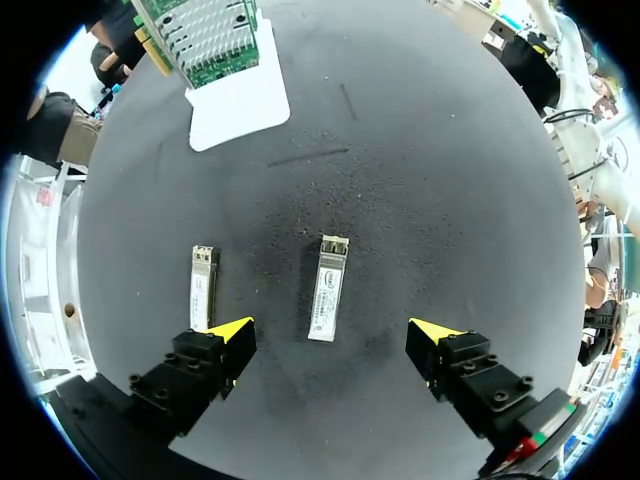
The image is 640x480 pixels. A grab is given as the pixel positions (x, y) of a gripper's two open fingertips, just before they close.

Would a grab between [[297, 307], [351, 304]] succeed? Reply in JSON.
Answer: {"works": true}

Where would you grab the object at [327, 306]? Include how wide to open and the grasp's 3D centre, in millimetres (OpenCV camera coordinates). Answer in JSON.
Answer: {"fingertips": [[295, 284], [360, 294]], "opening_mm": 37, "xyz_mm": [-1, 25, 114]}

